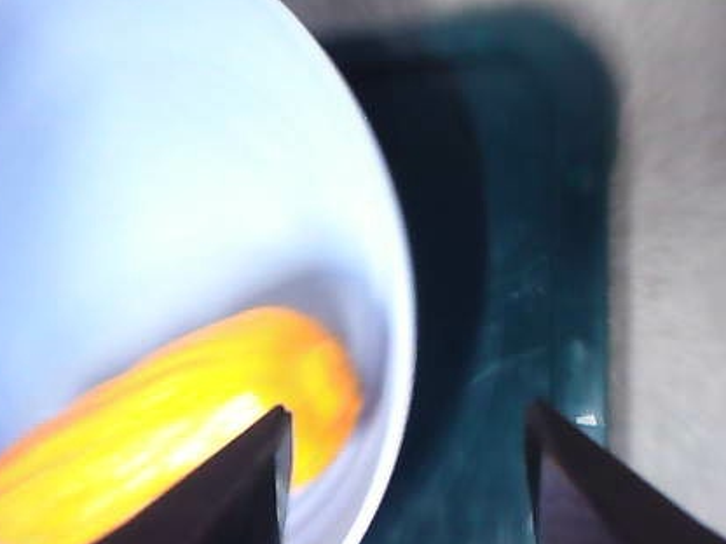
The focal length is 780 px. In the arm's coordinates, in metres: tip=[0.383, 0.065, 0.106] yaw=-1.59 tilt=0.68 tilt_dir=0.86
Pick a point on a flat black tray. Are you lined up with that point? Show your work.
Flat black tray: pixel (515, 314)
Spot straight below the gripper: (569, 379)
Gap right in the image: about -0.013 m
Gap up in the image: about 0.015 m
Image right, in the arm's axes = (cos(yaw), sin(yaw)) = (cos(-1.59), sin(-1.59)) = (-0.019, -1.000)
Image up, in the arm's axes = (-sin(yaw), cos(yaw)) = (1.000, -0.019)
Move = gap right * image right + gap up * image up = -0.013 * (-0.019, -1.000) + 0.015 * (1.000, -0.019) = (0.015, 0.013) m
New position = tip + move = (0.383, 0.065) + (0.015, 0.013) = (0.398, 0.078) m
Length of the move = sqrt(0.015^2 + 0.013^2) = 0.01985 m
Lined up (within 0.02 m)? 0.01985 < 0.02, so yes
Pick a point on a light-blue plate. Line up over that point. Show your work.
Light-blue plate: pixel (81, 138)
Spot straight below the gripper: (569, 379)
Gap right in the image: about -0.156 m
Gap up in the image: about 0.066 m
Image right, in the arm's axes = (cos(yaw), sin(yaw)) = (cos(-1.59), sin(-1.59)) = (-0.019, -1.000)
Image up, in the arm's axes = (-sin(yaw), cos(yaw)) = (1.000, -0.019)
Move = gap right * image right + gap up * image up = -0.156 * (-0.019, -1.000) + 0.066 * (1.000, -0.019) = (0.069, 0.155) m
New position = tip + move = (0.383, 0.065) + (0.069, 0.155) = (0.452, 0.220) m
Length of the move = sqrt(0.069^2 + 0.155^2) = 0.170 m
Lined up to begin with (within 0.02 m)? 0.170 >= 0.02, so no
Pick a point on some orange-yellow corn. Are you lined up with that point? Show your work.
Orange-yellow corn: pixel (157, 431)
Spot straight below the gripper: (569, 379)
Gap right in the image: about -0.084 m
Gap up in the image: about -0.014 m
Image right, in the arm's axes = (cos(yaw), sin(yaw)) = (cos(-1.59), sin(-1.59)) = (-0.019, -1.000)
Image up, in the arm's axes = (-sin(yaw), cos(yaw)) = (1.000, -0.019)
Move = gap right * image right + gap up * image up = -0.084 * (-0.019, -1.000) + (-0.014) * (1.000, -0.019) = (-0.012, 0.084) m
New position = tip + move = (0.383, 0.065) + (-0.012, 0.084) = (0.371, 0.149) m
Length of the move = sqrt((-0.012)^2 + 0.084^2) = 0.085 m
Lined up (within 0.02 m)? 0.085 >= 0.02, so no
